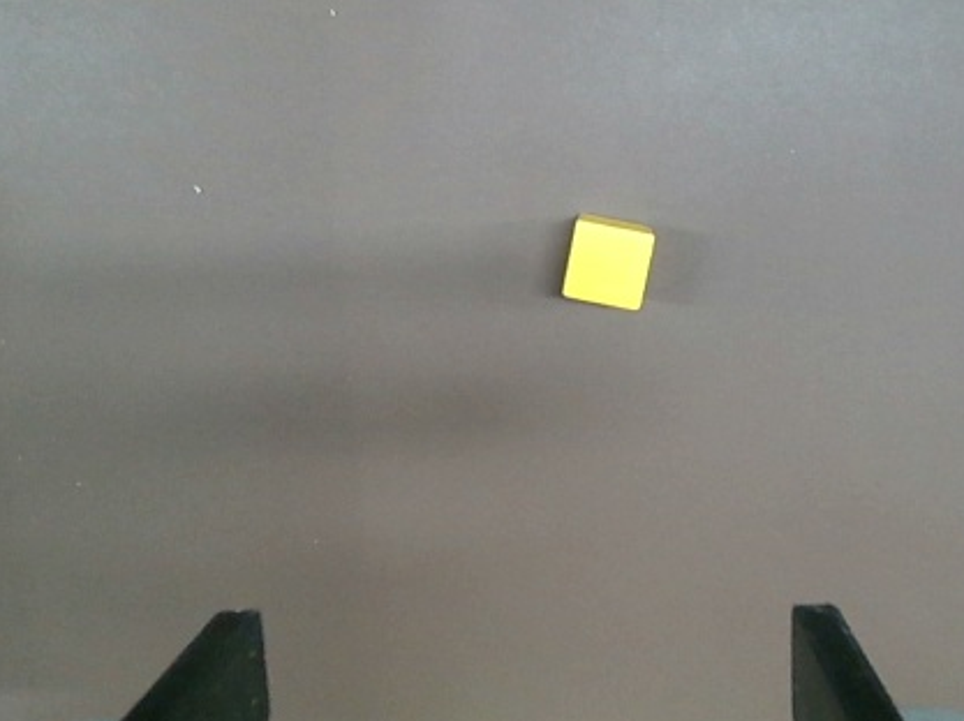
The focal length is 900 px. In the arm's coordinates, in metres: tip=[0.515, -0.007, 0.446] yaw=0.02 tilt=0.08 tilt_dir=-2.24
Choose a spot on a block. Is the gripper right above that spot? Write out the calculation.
Block: pixel (611, 253)
Spot straight below the gripper: (595, 279)
Error right in the picture ≈ 0.010 m
Error up in the picture ≈ 0.017 m
Picture right, in the arm's axes = (cos(yaw), sin(yaw)) = (cos(0.02), sin(0.02)) = (1.000, 0.020)
Picture up, in the arm's axes = (-sin(yaw), cos(yaw)) = (-0.020, 1.000)
Move = error right × picture right + error up × picture up = 0.010 × (1.000, 0.020) + 0.017 × (-0.020, 1.000) = (0.010, 0.017) m
New position = tip + move = (0.515, -0.007) + (0.010, 0.017) = (0.525, 0.010) m
Distance to move = √(0.010² + 0.017²) = 0.01972 m
Lined up (within 0.02 m)? 0.01972 < 0.02, so yes
